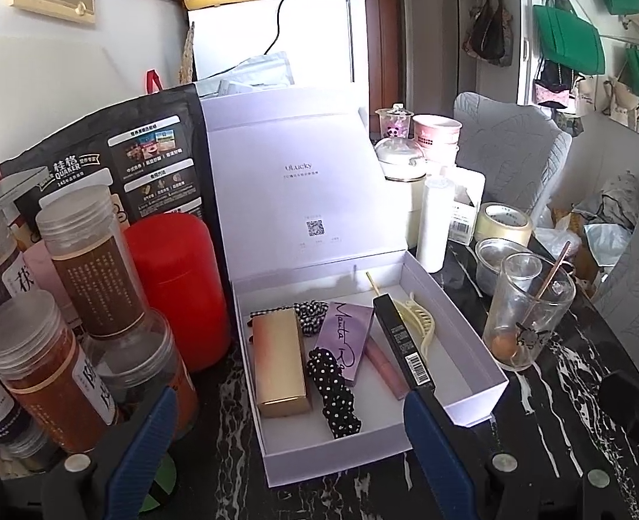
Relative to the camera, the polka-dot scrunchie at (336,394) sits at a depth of 30.2 cm.
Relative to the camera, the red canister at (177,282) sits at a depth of 29.7 cm.
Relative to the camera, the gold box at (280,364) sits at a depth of 31.3 cm.
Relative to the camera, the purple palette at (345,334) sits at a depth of 36.8 cm.
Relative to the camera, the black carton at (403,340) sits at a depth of 34.2 cm.
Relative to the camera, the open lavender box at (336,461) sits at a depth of 25.9 cm.
